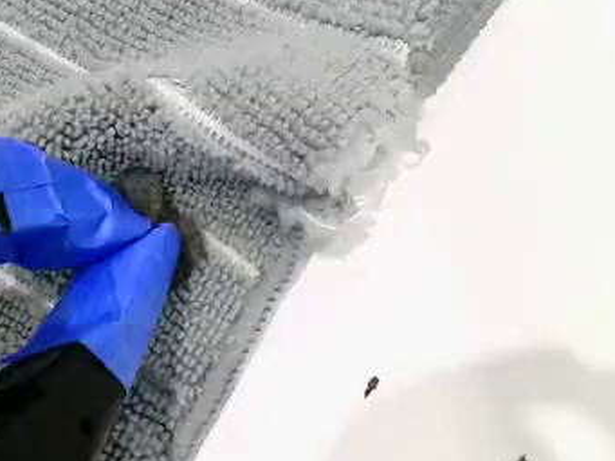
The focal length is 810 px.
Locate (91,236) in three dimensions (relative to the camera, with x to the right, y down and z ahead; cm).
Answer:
(-3.1, 0.1, 11.5)

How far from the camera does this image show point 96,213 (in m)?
0.116

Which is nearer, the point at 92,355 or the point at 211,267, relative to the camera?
the point at 92,355

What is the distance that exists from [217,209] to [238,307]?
0.053ft

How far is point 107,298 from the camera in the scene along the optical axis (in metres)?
0.113

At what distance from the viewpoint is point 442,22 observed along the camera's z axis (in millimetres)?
132

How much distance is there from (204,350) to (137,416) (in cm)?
1.5

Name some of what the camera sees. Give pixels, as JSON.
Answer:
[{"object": "hem", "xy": [374, 171]}]

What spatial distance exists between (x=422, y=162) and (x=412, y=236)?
12 millimetres

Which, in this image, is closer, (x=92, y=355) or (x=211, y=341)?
(x=92, y=355)

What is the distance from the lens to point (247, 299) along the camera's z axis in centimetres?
13.3

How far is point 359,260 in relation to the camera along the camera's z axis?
0.435 ft

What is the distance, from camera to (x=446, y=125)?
13.3cm

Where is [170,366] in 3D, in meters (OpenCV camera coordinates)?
(-0.022, 0.022, 0.134)

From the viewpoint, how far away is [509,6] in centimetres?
13.3

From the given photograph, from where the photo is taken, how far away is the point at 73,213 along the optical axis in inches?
4.36

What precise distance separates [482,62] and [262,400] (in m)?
0.065
